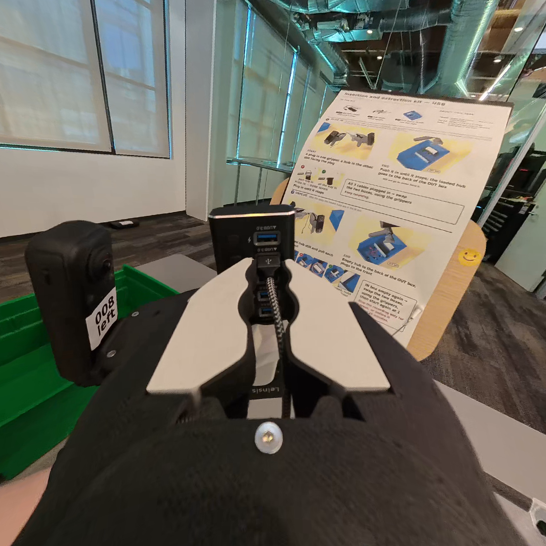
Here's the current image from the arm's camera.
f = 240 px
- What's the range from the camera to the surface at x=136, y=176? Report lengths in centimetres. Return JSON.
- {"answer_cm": 277.1}
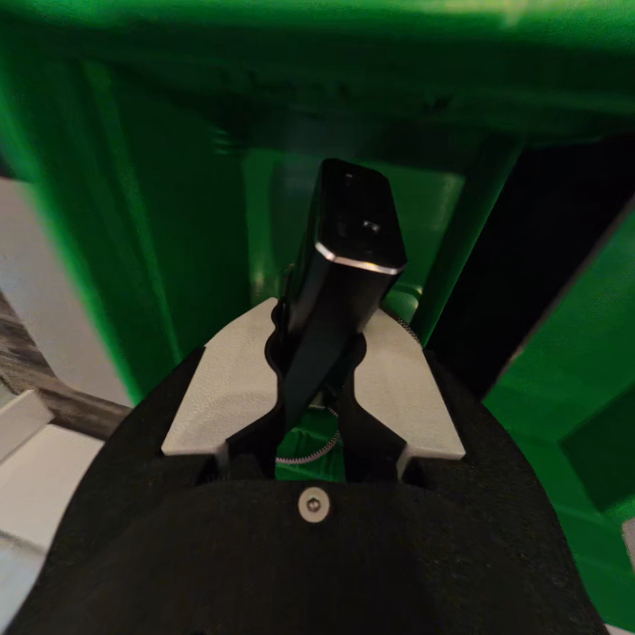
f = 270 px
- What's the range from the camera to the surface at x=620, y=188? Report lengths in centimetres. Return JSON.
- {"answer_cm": 6.4}
